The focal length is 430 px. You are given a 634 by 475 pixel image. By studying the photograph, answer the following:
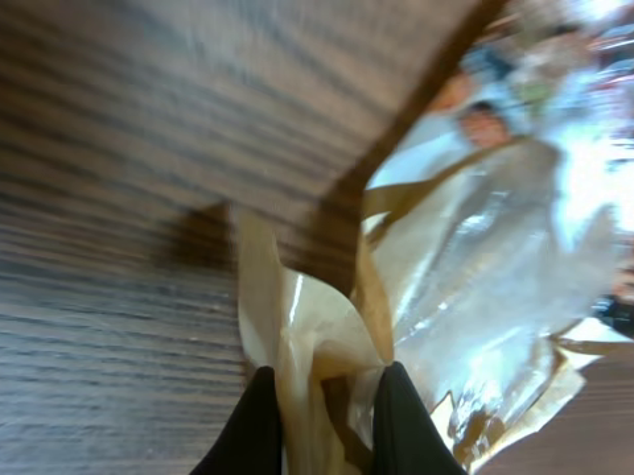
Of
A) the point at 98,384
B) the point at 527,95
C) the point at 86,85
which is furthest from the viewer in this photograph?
the point at 527,95

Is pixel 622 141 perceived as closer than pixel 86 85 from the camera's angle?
No

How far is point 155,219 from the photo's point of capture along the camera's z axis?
0.104m

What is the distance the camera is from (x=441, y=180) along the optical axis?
0.144m

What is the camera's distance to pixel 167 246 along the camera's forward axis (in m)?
0.108

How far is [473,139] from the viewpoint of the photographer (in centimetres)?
14.5

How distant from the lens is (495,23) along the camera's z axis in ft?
0.437

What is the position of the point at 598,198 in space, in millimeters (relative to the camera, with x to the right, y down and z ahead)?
(118, -16, 179)

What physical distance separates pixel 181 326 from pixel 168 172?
43mm

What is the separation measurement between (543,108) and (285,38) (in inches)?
3.89

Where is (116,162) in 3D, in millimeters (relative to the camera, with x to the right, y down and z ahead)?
(-45, -17, 97)

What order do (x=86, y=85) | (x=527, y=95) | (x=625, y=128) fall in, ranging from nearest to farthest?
1. (x=86, y=85)
2. (x=527, y=95)
3. (x=625, y=128)

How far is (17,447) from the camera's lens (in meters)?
0.107

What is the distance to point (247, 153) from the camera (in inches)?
4.33

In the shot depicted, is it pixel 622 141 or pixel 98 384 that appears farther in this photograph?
pixel 622 141

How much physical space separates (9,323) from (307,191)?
0.079 meters

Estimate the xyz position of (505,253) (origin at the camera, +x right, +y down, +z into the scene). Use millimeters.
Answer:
(72, 6, 164)

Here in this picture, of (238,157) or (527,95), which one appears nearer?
(238,157)

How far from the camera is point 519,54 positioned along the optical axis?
14.1cm

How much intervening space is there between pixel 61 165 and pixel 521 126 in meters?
0.141

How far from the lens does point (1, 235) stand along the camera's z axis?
91 mm

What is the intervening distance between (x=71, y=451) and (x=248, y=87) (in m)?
0.107

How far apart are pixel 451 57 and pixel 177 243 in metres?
0.097
